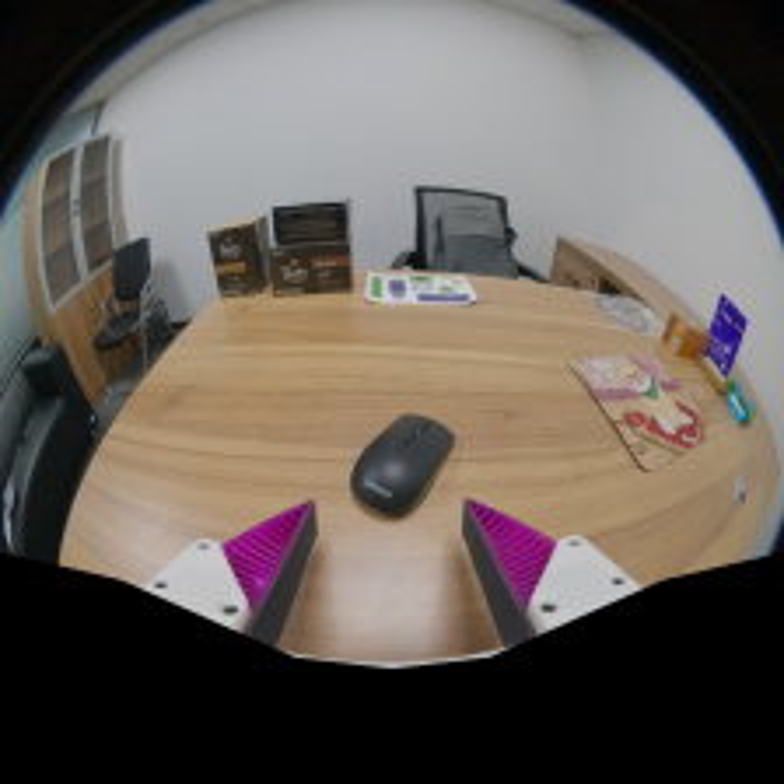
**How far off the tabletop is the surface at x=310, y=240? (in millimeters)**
around 100 millimeters

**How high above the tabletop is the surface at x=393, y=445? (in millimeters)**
around 29 millimeters

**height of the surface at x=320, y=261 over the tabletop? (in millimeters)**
around 61 millimeters

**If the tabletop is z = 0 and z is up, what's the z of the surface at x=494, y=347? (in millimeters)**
around 0 millimeters

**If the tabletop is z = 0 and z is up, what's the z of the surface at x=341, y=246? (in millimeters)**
around 86 millimeters

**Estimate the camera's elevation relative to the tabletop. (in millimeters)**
around 227 millimeters

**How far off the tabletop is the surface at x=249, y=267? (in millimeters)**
around 56 millimeters

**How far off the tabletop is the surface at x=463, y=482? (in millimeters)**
around 0 millimeters

